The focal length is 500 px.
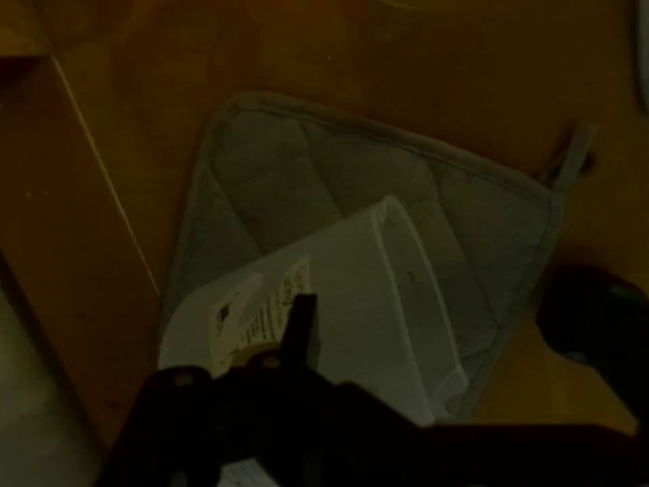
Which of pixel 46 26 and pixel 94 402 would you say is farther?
pixel 94 402

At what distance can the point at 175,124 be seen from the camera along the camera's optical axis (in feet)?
0.93

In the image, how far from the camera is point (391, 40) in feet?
0.84

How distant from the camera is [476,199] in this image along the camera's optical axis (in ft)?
0.90

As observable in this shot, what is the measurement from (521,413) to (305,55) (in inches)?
10.48

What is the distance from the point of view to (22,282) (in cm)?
32.5

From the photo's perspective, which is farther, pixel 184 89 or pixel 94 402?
pixel 94 402

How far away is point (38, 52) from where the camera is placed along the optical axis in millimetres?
268

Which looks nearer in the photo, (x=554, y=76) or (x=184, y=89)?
(x=554, y=76)

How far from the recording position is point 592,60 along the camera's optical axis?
249 millimetres

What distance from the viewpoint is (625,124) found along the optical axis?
0.26 meters

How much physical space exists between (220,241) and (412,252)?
4.52 inches

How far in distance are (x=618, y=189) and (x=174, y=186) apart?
0.26 metres

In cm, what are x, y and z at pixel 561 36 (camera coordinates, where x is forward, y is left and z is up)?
(24.7, -12.2, 10.7)

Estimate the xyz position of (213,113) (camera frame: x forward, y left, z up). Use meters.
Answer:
(0.280, 0.061, 0.072)

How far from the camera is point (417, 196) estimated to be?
27.7 centimetres

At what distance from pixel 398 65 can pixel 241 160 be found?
10.1 centimetres

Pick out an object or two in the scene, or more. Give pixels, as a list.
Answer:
- printed label (266, 314)
